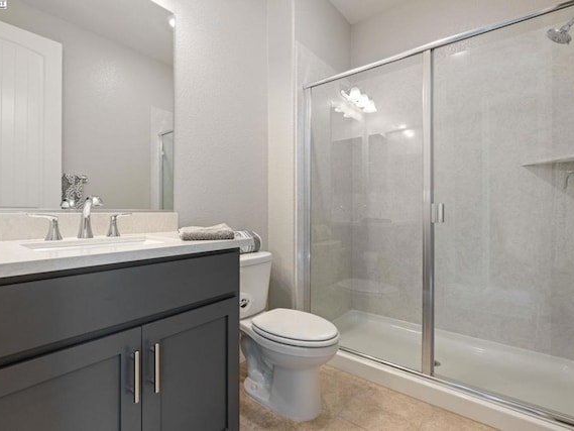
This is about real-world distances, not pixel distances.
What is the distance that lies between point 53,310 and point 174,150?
3.47ft

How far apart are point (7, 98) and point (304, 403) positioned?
1.74 m

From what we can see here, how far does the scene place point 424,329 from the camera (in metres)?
1.78

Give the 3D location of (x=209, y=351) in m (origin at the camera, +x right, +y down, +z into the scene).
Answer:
(-0.27, 0.46, 1.01)

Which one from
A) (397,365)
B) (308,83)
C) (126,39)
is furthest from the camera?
(308,83)

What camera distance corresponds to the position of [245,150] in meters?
1.98

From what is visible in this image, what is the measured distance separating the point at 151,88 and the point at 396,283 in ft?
6.91

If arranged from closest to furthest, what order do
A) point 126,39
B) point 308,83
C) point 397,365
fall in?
point 126,39 → point 397,365 → point 308,83

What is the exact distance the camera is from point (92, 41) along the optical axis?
1268 mm

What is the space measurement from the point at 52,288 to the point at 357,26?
9.81 feet

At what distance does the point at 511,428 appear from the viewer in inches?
53.4

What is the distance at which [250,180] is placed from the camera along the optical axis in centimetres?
202

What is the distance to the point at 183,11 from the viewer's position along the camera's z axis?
5.21ft

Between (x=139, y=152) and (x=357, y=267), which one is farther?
(x=357, y=267)

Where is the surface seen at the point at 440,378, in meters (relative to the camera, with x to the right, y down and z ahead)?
(0.81, 0.86, 1.61)

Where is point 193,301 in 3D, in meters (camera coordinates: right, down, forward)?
(-0.30, 0.27, 0.95)

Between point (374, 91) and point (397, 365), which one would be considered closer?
point (397, 365)

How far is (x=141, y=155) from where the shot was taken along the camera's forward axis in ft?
4.78

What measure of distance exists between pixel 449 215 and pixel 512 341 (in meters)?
0.89

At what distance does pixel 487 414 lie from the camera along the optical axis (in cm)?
141

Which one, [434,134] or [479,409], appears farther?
[434,134]

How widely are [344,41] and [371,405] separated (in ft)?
8.89

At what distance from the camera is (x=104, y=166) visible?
4.32 ft
